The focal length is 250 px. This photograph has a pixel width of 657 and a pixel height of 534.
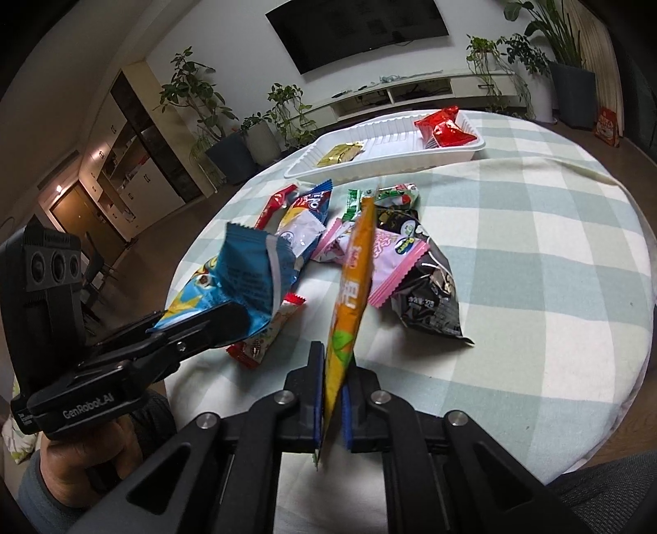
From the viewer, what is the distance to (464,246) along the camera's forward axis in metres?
0.172

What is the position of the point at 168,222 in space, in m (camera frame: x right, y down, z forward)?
(-2.401, -0.932, 3.114)

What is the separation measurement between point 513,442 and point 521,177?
0.247 metres

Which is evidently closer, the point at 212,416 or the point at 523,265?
the point at 212,416

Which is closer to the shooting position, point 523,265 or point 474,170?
point 523,265

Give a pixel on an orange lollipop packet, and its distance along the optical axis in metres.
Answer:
[353,288], 0.080 metres

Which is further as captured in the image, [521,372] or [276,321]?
[276,321]

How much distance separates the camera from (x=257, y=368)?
0.173m

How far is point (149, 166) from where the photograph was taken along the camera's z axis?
2529 millimetres

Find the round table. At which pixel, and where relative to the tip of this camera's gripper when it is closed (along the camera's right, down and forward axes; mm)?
[534,247], offset (153, -65, 12)

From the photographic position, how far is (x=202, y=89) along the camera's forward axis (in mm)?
1676

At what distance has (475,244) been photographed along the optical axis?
169 mm

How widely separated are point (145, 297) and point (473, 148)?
237.6 cm

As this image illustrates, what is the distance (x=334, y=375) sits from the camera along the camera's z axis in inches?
3.34

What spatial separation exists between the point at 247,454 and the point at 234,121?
275.7 centimetres

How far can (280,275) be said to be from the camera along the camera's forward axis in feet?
0.420

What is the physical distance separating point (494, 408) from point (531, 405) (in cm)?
2.1

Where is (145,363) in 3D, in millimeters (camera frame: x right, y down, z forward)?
(-76, 33, 81)

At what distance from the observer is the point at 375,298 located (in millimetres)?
144

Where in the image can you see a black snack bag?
(431, 300)
